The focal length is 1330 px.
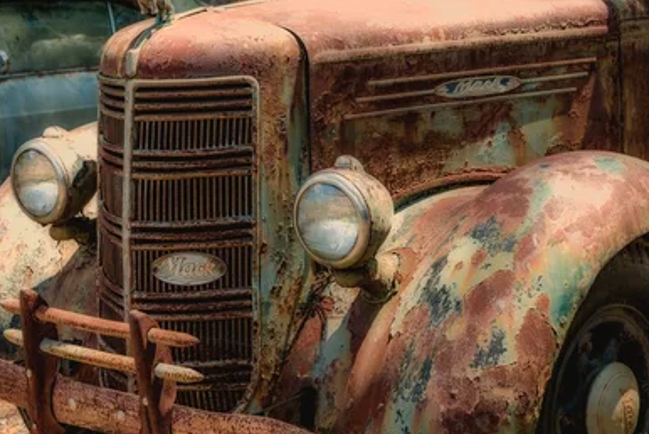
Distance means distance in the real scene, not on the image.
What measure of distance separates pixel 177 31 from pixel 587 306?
1.33m

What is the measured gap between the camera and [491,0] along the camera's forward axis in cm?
406

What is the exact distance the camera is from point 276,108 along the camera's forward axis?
3.52 metres

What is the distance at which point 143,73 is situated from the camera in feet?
11.7

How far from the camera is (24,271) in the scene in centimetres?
425

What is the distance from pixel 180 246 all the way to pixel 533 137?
1.20 metres

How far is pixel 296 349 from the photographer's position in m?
3.58

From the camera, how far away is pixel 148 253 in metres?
3.61

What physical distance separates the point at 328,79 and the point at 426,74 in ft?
1.14

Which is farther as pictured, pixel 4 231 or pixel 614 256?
pixel 4 231

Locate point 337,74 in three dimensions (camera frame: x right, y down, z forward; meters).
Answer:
(0.03, -0.39, 3.65)

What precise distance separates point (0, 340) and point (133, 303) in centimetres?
70

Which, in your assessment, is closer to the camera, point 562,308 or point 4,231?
point 562,308

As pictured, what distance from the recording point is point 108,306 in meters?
3.84

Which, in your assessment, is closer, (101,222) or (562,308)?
(562,308)

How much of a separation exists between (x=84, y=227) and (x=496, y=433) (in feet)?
5.27

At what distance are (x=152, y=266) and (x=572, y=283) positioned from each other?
1123 mm

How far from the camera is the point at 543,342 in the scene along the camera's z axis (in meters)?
3.23

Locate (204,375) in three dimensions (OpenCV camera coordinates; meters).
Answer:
(-0.32, 0.42, 3.59)

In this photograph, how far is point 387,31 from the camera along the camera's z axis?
148 inches

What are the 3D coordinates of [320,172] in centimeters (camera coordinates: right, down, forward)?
(-1, -11, 331)
